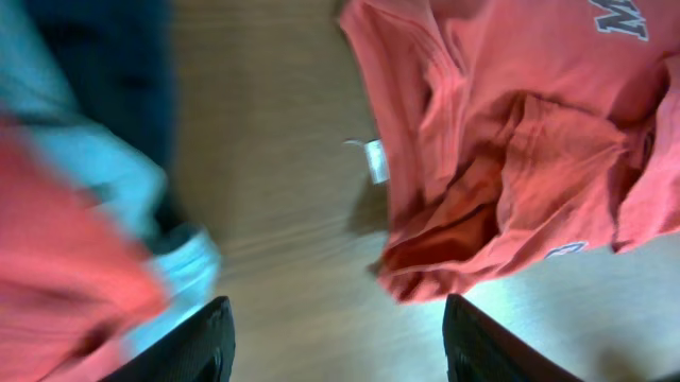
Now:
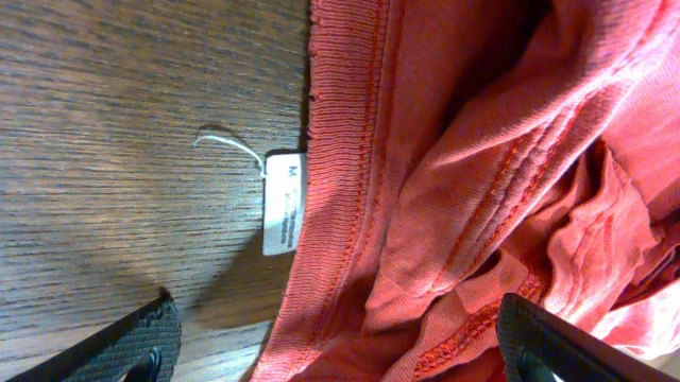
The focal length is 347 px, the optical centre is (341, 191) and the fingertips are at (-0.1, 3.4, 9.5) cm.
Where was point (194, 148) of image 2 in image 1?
[343, 147]
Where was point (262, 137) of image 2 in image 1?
[364, 137]
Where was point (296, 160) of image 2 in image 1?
[378, 142]
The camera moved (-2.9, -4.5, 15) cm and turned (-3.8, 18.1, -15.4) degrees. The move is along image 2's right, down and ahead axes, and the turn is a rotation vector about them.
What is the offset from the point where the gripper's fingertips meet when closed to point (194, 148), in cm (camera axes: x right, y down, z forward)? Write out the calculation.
In image 1: (343, 147)
Lens distortion: small
Without the rotation = (343, 147) rotated by (3.8, -18.1, 15.4) degrees = (246, 108)
Shift in x = 246 - 194 = 52 px
Pixels from centre = 246 - 341 = -95 px
Depth = (focal length * move right - pixels from centre * move ahead) / shift = (347 * (-2.9) - (-95) * 15) / 52 = (-1006.3 - (-1425)) / 52 = 418.7 / 52 = 8.1 cm
Right of the camera = (x - centre x) * depth / focal length = (194 - 341) * 8.1 / 347 = -3.4 cm
Down from the camera = (y - centre y) * depth / focal length = (148 - 191) * 8.1 / 347 = -1.0 cm
Offset = (right, down, depth) - fingertips = (-3.4, -1.0, 8.1) - (-0.1, 3.4, 9.5) = (-3.3, -4.4, -1.4) cm
Is that point where the fingertips would close? no
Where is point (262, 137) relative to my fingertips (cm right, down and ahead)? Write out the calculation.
In image 1: (364, 137)
Lens distortion: small
Without the rotation = (364, 137) rotated by (3.8, -18.1, 15.4) degrees = (271, 105)
Shift in y = 105 - 137 = -32 px
Pixels from centre = 105 - 191 = -86 px
Depth = (focal length * move down - pixels from centre * move ahead) / shift = (347 * (-4.5) - (-86) * 15) / (-32) = (-1561.5 - (-1290)) / (-32) = -271.5 / (-32) = 8.5 cm
Right of the camera = (x - centre x) * depth / focal length = (262 - 341) * 8.5 / 347 = -1.9 cm
Down from the camera = (y - centre y) * depth / focal length = (137 - 191) * 8.5 / 347 = -1.3 cm
Offset = (right, down, depth) - fingertips = (-1.9, -1.3, 8.5) - (-0.1, 3.4, 9.5) = (-1.8, -4.7, -1.0) cm
Is that point where the fingertips would close? no
